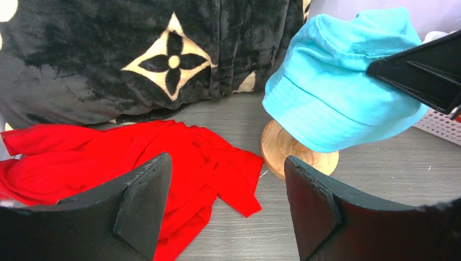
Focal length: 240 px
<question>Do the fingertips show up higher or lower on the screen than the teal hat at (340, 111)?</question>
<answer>The fingertips are lower in the image.</answer>
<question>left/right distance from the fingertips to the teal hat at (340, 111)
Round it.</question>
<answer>0.12 m to the right to line up with the teal hat.</answer>
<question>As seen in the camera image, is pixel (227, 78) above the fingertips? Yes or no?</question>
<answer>Yes.</answer>
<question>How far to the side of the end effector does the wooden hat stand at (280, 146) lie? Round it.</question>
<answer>It's 0.10 m to the right.</answer>
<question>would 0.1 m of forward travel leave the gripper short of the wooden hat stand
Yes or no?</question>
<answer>yes</answer>
